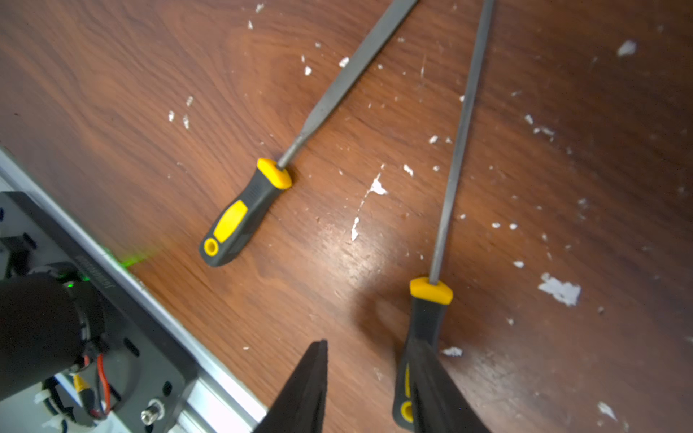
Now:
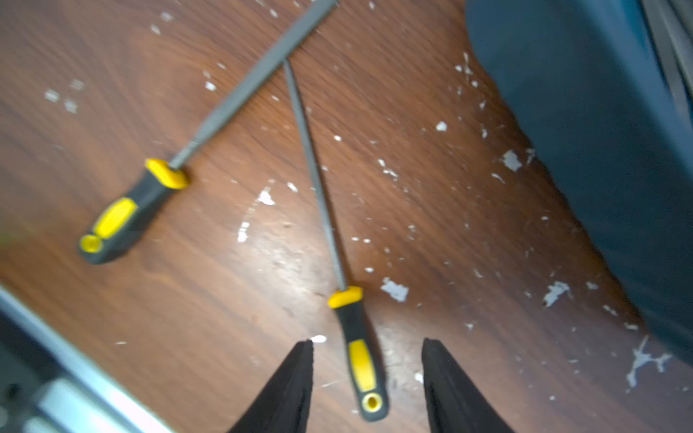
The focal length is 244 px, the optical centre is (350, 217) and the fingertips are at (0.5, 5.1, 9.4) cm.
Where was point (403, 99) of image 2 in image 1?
[558, 25]
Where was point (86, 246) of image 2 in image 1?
[207, 249]
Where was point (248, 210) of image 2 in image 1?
[359, 203]
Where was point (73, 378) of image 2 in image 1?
[210, 379]
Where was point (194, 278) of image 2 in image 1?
[307, 283]
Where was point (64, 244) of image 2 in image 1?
[192, 254]
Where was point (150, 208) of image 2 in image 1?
[260, 210]
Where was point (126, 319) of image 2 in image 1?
[248, 325]
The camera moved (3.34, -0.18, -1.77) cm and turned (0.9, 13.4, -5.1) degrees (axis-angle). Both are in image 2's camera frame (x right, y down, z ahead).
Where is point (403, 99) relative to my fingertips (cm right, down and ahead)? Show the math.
Same point in image 1: (558, 25)
Lens distortion: small
With the camera's turn undone = (558, 25) rotated by (-0.9, -13.4, 5.1) degrees = (486, 73)
Parallax in x = 486 - 403 = 83 px
Pixels from centre = 486 - 350 = 136 px
Depth = (focal length * move right - pixels from centre * move ahead) / parallax = (244 * 3.34 - 136 * (-1.77)) / 83 = (814.96 - (-240.72)) / 83 = 1055.68 / 83 = 12.7 cm
Right of the camera ≈ 2.8 cm
Down from the camera ≈ -5.8 cm
Offset = (right, down, depth) - fingertips = (2.8, -5.8, 12.7) - (0.5, 5.1, 9.4) = (2.3, -10.9, 3.3) cm
Between the fingers? no
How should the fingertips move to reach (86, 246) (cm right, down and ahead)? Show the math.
Same point in image 1: (207, 249)
Lens distortion: small, but non-square pixels can throw off triangulation
Estimated depth ≈ 12.3 cm
Right of the camera = (x - centre x) * depth / focal length = (86 - 350) * 12.3 / 244 = -13.3 cm
Down from the camera = (y - centre y) * depth / focal length = (246 - 217) * 12.3 / 244 = 1.5 cm
Offset = (right, down, depth) - fingertips = (-13.3, 1.5, 12.3) - (0.5, 5.1, 9.4) = (-13.8, -3.6, 2.9) cm
Between the fingers? no
